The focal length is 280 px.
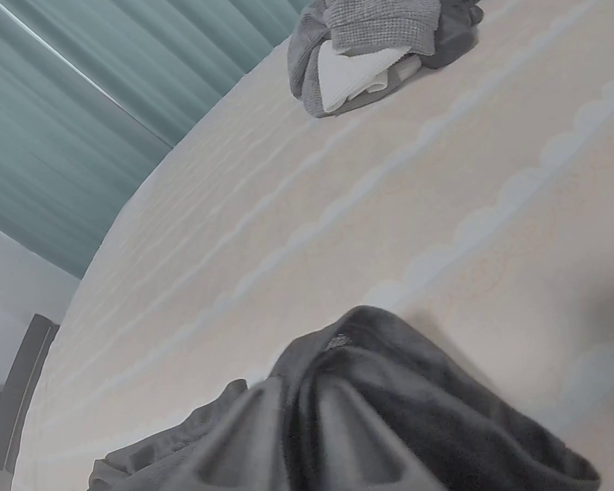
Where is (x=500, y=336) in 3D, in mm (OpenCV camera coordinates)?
(71, 33, 90)

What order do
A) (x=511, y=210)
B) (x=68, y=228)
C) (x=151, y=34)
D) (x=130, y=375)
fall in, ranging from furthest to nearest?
1. (x=68, y=228)
2. (x=151, y=34)
3. (x=130, y=375)
4. (x=511, y=210)

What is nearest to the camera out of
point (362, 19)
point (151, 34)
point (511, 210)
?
point (511, 210)

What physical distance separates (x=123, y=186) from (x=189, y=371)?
1.839 metres

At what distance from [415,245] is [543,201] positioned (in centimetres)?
6.2

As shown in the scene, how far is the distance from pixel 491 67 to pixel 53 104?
1966 millimetres

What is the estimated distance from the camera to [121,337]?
0.328 meters

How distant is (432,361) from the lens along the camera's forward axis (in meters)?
0.092

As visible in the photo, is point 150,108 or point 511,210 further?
point 150,108

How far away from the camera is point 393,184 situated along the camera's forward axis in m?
0.166

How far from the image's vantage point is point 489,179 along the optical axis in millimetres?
124

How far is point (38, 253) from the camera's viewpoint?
181.3cm

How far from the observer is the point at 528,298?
9.0cm

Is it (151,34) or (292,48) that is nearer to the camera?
(292,48)

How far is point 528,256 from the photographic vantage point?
0.096 meters

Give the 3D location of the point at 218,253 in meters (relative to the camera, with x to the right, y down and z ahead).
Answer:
(-0.085, 0.009, 0.264)

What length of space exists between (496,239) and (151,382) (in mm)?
277

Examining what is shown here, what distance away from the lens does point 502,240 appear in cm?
10.7

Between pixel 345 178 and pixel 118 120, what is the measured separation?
1.681m

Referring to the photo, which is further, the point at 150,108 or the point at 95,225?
the point at 95,225

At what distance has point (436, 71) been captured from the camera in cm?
19.8

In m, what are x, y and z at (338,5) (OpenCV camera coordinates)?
(0.028, -0.192, 0.183)

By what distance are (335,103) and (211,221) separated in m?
0.190
